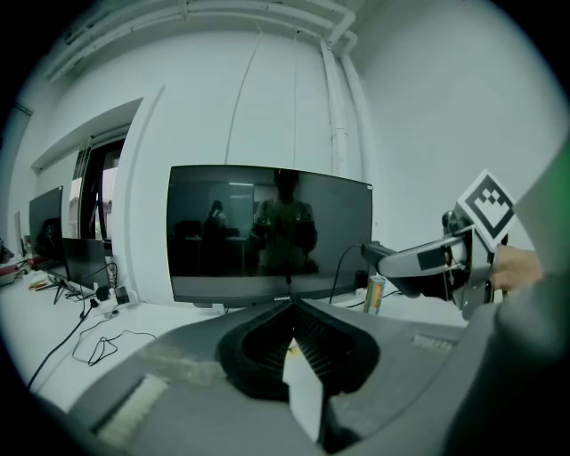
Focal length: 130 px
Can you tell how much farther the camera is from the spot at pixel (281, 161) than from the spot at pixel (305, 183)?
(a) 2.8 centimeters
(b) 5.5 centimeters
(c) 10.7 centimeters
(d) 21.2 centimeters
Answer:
(d)
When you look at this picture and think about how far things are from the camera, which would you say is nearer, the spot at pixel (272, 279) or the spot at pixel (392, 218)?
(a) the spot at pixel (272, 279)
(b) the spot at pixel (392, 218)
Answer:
(a)
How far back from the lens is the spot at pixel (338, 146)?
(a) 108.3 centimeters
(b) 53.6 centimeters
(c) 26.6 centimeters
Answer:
(b)
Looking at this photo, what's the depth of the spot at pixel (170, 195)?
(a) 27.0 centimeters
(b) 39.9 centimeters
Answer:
(a)
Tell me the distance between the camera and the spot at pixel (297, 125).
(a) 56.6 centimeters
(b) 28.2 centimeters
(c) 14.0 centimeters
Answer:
(a)
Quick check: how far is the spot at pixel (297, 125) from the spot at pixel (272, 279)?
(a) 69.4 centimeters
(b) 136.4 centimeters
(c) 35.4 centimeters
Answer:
(a)
